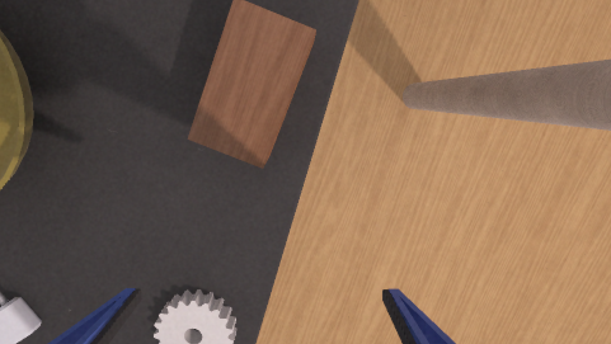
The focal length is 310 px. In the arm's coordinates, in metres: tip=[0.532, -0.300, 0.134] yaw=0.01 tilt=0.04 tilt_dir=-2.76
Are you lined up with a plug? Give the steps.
Plug: pixel (5, 320)
Where the gripper would land: (280, 201)
Offset right in the image ≈ -0.188 m
Offset up in the image ≈ -0.084 m
Image right, in the arm's axes = (cos(yaw), sin(yaw)) = (cos(0.01), sin(0.01)) = (1.000, 0.010)
Image up, in the arm's axes = (-sin(yaw), cos(yaw)) = (-0.010, 1.000)
Move = offset right * image right + offset up * image up = -0.188 * (1.000, 0.010) + (-0.084) * (-0.010, 1.000) = (-0.187, -0.086) m
Target = tip + move = (0.532, -0.300) + (-0.187, -0.086) = (0.345, -0.386) m
Length of the move = sqrt((-0.187)^2 + (-0.086)^2) = 0.206 m
Lined up (within 0.02 m)? 0.206 >= 0.02, so no
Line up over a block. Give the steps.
Block: pixel (250, 83)
Where the gripper would land: (280, 201)
Offset right in the image ≈ -0.012 m
Offset up in the image ≈ 0.073 m
Image right, in the arm's axes = (cos(yaw), sin(yaw)) = (cos(0.01), sin(0.01)) = (1.000, 0.010)
Image up, in the arm's axes = (-sin(yaw), cos(yaw)) = (-0.010, 1.000)
Move = offset right * image right + offset up * image up = -0.012 * (1.000, 0.010) + 0.073 * (-0.010, 1.000) = (-0.013, 0.073) m
Target = tip + move = (0.532, -0.300) + (-0.013, 0.073) = (0.519, -0.227) m
Length of the move = sqrt((-0.013)^2 + 0.073^2) = 0.074 m
Lined up already (within 0.02 m)? 0.074 >= 0.02, so no
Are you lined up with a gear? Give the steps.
Gear: pixel (191, 340)
Where the gripper would land: (280, 201)
Offset right in the image ≈ -0.062 m
Offset up in the image ≈ -0.099 m
Image right, in the arm's axes = (cos(yaw), sin(yaw)) = (cos(0.01), sin(0.01)) = (1.000, 0.010)
Image up, in the arm's axes = (-sin(yaw), cos(yaw)) = (-0.010, 1.000)
Move = offset right * image right + offset up * image up = -0.062 * (1.000, 0.010) + (-0.099) * (-0.010, 1.000) = (-0.061, -0.100) m
Target = tip + move = (0.532, -0.300) + (-0.061, -0.100) = (0.471, -0.400) m
Length of the move = sqrt((-0.061)^2 + (-0.100)^2) = 0.117 m
Lined up (within 0.02 m)? 0.117 >= 0.02, so no
